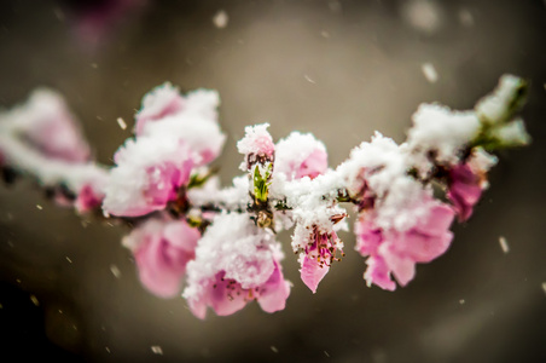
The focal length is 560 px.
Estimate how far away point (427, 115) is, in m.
0.133
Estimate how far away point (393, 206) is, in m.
0.132
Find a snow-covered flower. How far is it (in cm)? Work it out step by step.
Pixel: (236, 269)
Edges: (190, 307), (273, 236)
Span in pixels = √((273 − 190)² + (307 − 236)²) = 109 px
Actual span ≈ 3.1 cm
Distance = focal length × actual span / span in pixels = 560 × 3.1 / 109 = 15.9 cm
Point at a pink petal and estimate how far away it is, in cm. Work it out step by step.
Pixel: (274, 292)
Edges: (268, 311), (279, 265)
Span in pixels = √((279 − 268)² + (311 − 265)²) = 47 px
Actual span ≈ 1.4 cm
Distance = focal length × actual span / span in pixels = 560 × 1.4 / 47 = 16.7 cm
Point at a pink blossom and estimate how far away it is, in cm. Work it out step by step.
Pixel: (240, 295)
Edges: (189, 301), (289, 288)
Span in pixels = √((289 − 189)² + (301 − 288)²) = 101 px
Actual span ≈ 2.9 cm
Distance = focal length × actual span / span in pixels = 560 × 2.9 / 101 = 16.1 cm
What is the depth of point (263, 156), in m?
0.157
